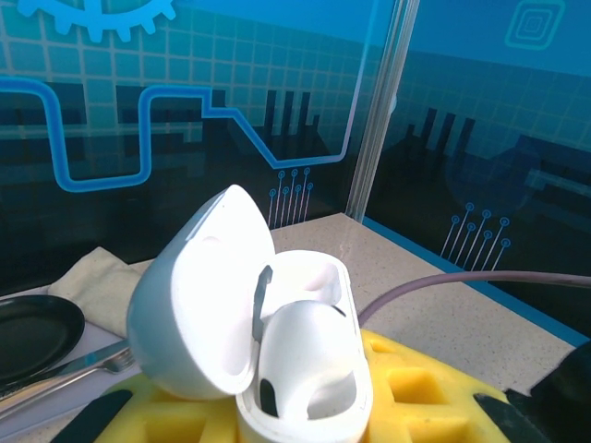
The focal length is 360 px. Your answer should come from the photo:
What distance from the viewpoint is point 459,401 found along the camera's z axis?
0.200 ft

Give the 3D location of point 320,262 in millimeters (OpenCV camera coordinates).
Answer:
(6, 11, 91)

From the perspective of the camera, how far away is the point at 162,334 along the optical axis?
0.179 ft

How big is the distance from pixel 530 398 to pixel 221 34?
0.585 m

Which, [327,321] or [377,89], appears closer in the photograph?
[327,321]

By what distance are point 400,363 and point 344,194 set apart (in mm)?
883

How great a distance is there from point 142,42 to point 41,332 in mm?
402

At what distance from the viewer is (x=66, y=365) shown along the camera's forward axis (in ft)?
1.339

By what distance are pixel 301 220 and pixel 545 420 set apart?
702 millimetres

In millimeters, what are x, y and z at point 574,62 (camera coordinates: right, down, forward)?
(458, -260, 584)

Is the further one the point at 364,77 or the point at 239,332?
the point at 364,77

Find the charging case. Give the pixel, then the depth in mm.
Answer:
(253, 406), 57 mm

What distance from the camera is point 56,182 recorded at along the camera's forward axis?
0.494 meters

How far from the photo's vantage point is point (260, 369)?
0.204 feet

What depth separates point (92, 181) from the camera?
0.524m

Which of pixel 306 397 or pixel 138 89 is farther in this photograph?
pixel 138 89

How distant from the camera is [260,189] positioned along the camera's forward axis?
0.745 m

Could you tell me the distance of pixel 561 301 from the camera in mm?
656

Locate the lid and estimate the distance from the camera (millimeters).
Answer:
[195, 305], 57 millimeters
